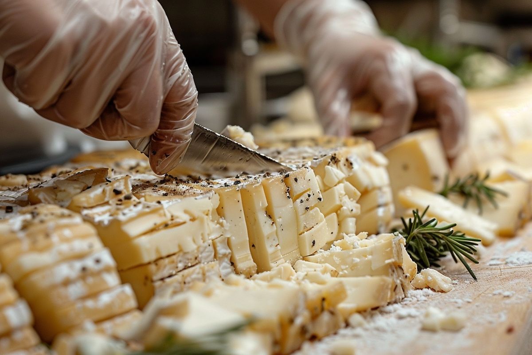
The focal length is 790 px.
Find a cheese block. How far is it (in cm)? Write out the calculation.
Location: (162, 242)
Edges: (114, 258), (211, 227)
Apparent size = sqrt((211 - 114)**2 + (258 - 227)**2) = 102 px
True size ~ 6.4 cm
Distance = focal length * true size / apparent size = 790 * 6.4 / 102 = 49.6 cm
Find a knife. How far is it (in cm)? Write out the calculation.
Location: (217, 156)
Edges: (129, 142), (292, 167)
Apparent size = sqrt((292 - 129)**2 + (167 - 142)**2) = 165 px
True size ~ 12.4 cm
Distance = focal length * true size / apparent size = 790 * 12.4 / 165 = 59.4 cm
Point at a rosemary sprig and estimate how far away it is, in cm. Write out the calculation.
Location: (436, 242)
Edges: (397, 229), (477, 261)
Apparent size = sqrt((477 - 397)**2 + (261 - 229)**2) = 86 px
True size ~ 6.6 cm
Distance = focal length * true size / apparent size = 790 * 6.6 / 86 = 60.6 cm
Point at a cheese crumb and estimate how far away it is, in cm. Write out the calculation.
Location: (432, 280)
Edges: (414, 277), (452, 284)
Apparent size = sqrt((452 - 414)**2 + (284 - 277)**2) = 39 px
True size ~ 2.8 cm
Distance = focal length * true size / apparent size = 790 * 2.8 / 39 = 56.7 cm
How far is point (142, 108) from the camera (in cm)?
51.1
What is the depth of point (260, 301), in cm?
47.2
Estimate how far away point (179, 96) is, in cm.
53.5
